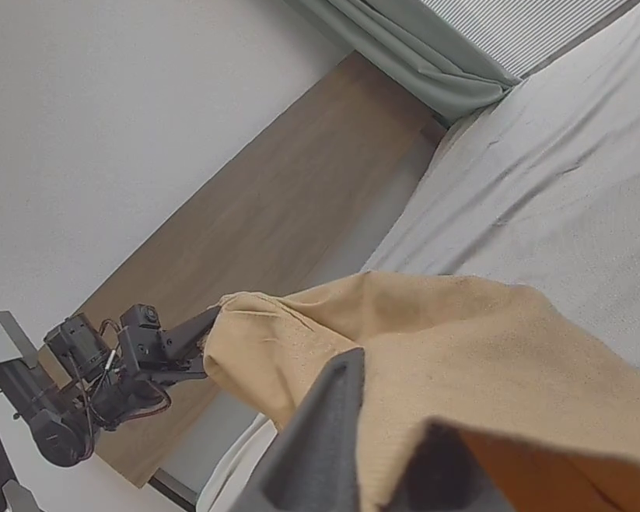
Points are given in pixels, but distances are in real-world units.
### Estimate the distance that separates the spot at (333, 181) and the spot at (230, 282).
~43.8 cm

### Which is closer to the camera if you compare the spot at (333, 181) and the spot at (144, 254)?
the spot at (144, 254)

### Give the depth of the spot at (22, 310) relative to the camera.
~92.4 cm

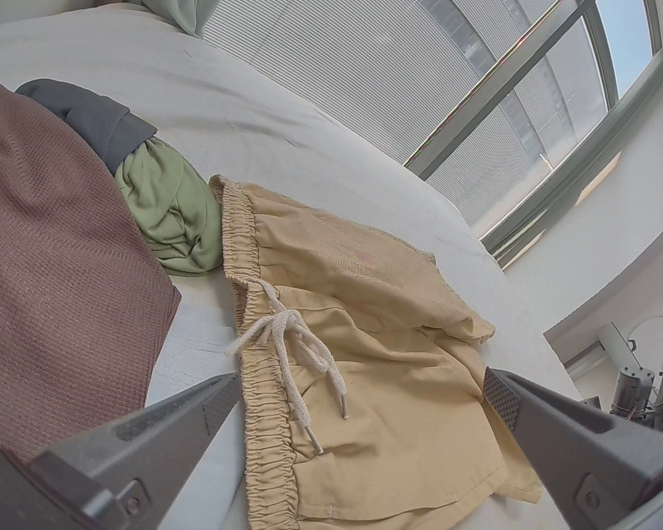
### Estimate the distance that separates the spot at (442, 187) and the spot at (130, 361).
~171.9 cm

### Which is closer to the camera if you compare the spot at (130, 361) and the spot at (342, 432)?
the spot at (130, 361)

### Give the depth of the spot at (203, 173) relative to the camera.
~28.7 cm

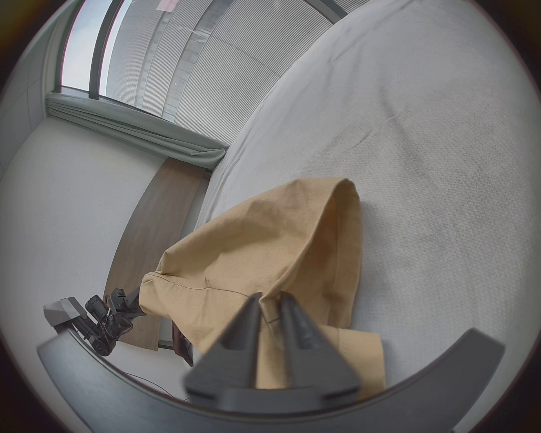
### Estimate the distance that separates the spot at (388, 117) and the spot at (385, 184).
~7.4 cm

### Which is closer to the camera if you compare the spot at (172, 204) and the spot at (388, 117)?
the spot at (388, 117)

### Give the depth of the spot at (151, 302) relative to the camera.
~20.8 cm

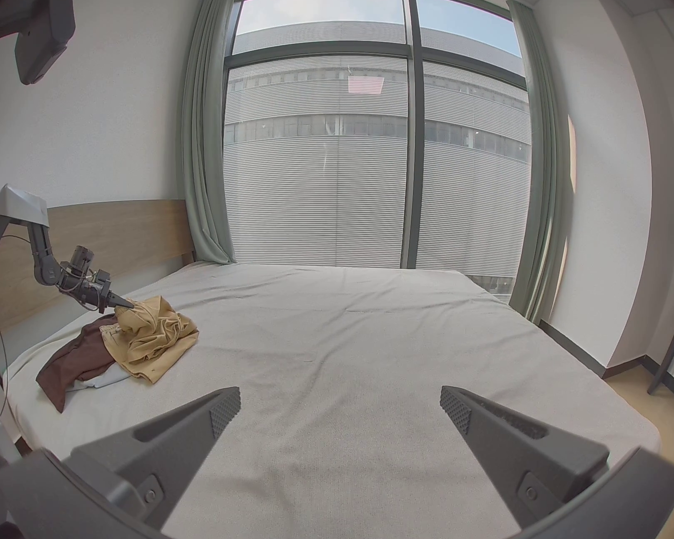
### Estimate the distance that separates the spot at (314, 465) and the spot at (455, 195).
~163.1 cm

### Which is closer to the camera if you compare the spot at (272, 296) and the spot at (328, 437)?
the spot at (328, 437)

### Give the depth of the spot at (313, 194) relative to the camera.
~152.1 cm

